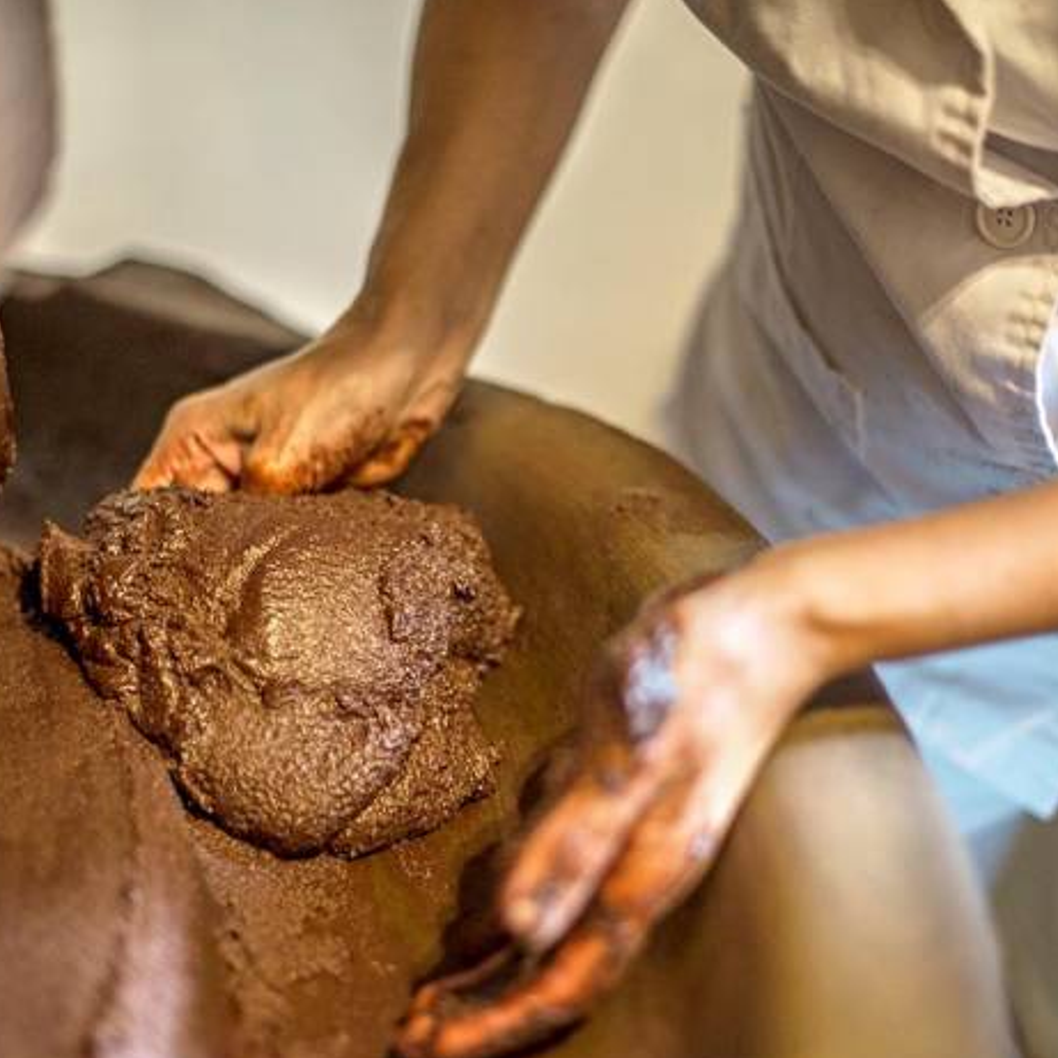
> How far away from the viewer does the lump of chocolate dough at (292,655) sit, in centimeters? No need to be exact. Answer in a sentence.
From where the picture was taken, the lump of chocolate dough at (292,655) is about 92 cm away.
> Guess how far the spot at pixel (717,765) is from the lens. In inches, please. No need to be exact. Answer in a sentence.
From the viewpoint of this photo, the spot at pixel (717,765) is 32 in away.
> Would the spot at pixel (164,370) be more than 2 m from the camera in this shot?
nope
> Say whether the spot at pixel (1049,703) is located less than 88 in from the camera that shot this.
yep
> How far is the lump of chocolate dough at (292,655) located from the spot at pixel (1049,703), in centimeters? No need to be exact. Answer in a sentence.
Measured in 3D, the distance from the lump of chocolate dough at (292,655) to the spot at pixel (1049,703) is 38 cm.
